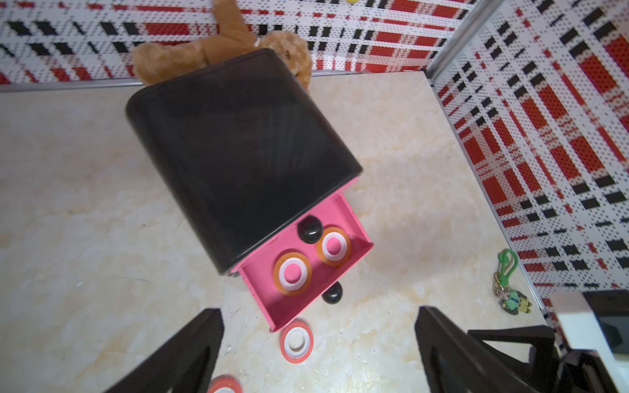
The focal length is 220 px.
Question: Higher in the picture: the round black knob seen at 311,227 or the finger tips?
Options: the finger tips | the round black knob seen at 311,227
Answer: the round black knob seen at 311,227

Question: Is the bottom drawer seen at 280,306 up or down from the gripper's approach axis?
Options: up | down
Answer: down

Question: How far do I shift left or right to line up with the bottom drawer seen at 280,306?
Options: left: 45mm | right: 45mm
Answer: left: 45mm

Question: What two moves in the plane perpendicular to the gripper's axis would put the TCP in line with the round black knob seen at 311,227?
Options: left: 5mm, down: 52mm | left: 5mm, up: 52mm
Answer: left: 5mm, down: 52mm

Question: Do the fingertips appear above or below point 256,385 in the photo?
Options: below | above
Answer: above

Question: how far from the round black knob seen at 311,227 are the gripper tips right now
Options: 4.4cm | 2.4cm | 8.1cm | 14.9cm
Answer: 14.9cm

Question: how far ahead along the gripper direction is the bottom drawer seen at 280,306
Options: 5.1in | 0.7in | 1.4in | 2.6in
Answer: 5.1in

